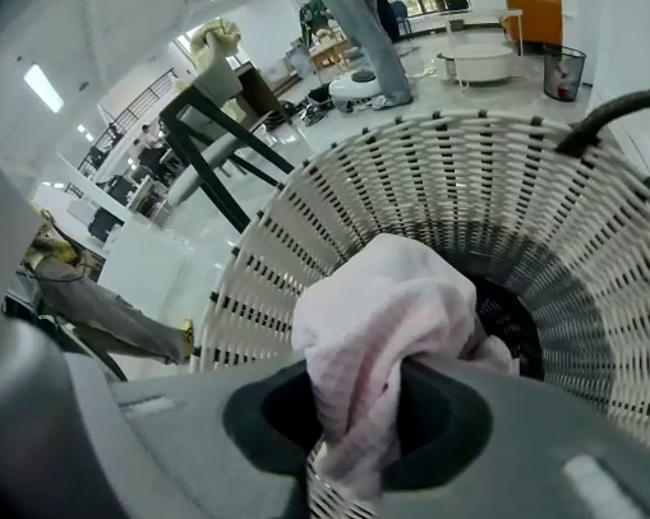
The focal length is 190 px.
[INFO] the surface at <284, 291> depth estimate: 208 mm.
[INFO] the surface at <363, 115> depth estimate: 1124 mm.
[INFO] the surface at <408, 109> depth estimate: 908 mm.
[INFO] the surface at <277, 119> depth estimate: 2024 mm.
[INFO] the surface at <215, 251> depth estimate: 1286 mm.
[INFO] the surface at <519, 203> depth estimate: 123 mm.
